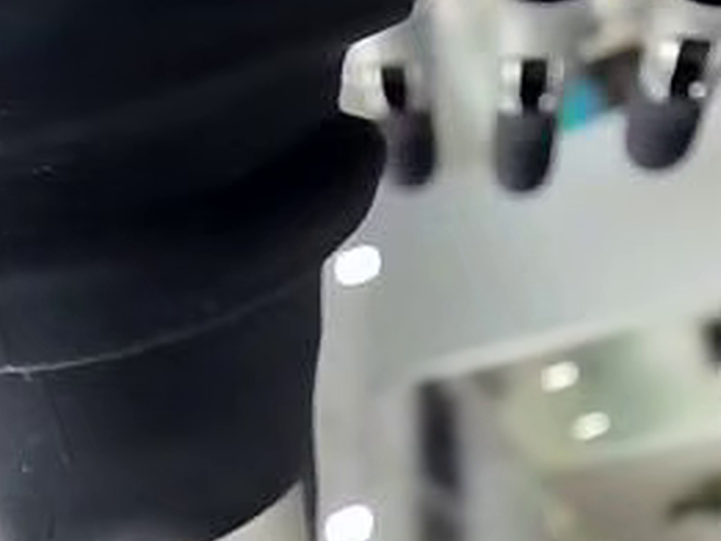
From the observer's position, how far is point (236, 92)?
54 mm

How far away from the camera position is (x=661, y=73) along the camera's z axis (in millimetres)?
153

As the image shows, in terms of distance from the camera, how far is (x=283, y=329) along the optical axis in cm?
6.6

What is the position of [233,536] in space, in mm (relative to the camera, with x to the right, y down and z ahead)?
(-10, 22, 69)

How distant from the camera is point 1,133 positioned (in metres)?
0.050

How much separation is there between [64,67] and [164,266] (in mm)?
14

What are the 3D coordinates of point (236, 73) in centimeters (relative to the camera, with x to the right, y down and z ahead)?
(-0.7, -1.2, 5.3)

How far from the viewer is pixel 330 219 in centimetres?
6.4

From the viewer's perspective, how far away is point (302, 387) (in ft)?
0.232

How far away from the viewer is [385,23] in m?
0.060

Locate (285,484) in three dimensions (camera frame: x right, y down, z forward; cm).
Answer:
(-0.6, 1.8, 7.2)

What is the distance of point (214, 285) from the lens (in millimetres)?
60

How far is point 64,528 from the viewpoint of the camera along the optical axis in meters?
0.064
